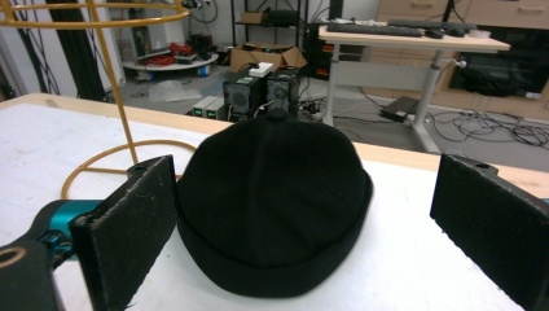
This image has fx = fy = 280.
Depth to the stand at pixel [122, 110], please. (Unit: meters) 0.295
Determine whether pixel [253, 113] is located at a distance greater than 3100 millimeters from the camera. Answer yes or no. no
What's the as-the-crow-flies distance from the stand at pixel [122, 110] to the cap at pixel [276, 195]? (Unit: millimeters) 193
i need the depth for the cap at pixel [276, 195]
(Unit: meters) 0.224
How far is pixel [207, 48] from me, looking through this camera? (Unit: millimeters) 3089
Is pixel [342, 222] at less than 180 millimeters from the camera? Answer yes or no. no
